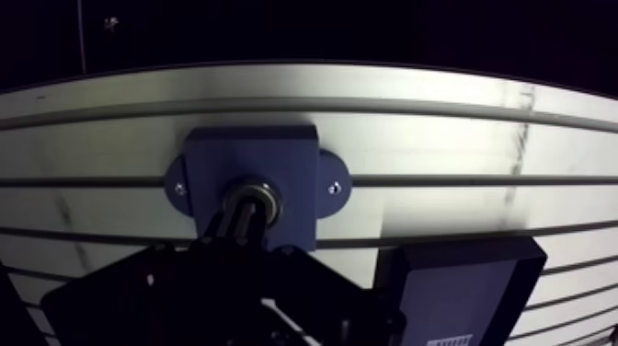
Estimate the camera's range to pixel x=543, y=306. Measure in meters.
0.304
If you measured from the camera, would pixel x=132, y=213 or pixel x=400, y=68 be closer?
pixel x=400, y=68
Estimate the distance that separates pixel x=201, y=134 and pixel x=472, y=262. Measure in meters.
0.198
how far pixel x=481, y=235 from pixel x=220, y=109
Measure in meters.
0.213
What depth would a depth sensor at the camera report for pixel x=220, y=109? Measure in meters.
0.208
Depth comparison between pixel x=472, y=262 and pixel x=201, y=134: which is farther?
pixel x=472, y=262
